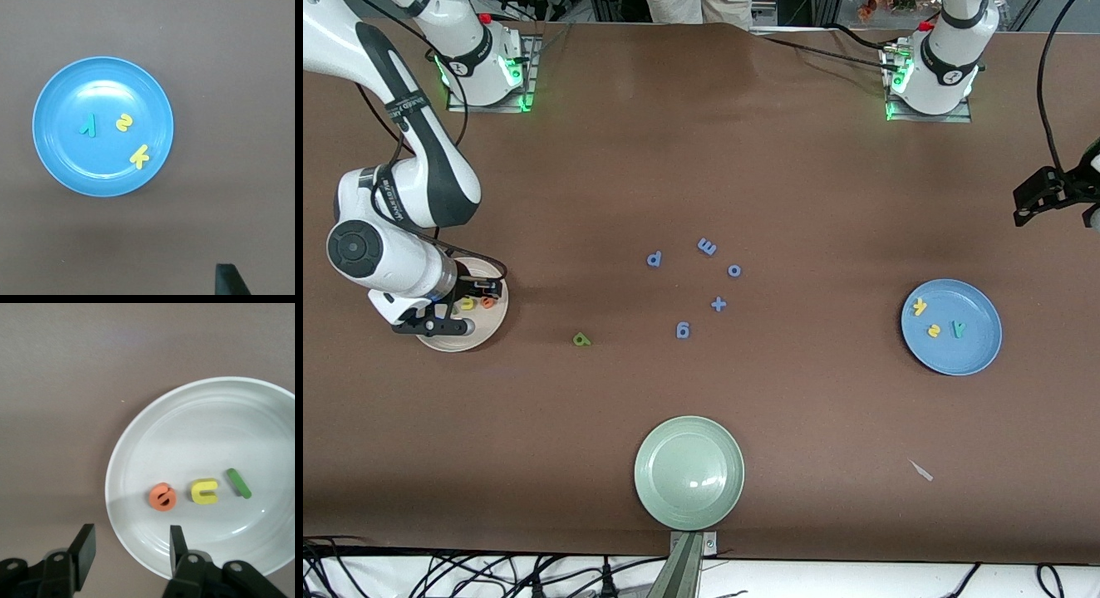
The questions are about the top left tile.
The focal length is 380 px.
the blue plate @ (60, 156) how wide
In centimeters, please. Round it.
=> About 20 centimeters
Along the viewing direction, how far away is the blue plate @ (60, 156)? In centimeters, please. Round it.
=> About 54 centimeters
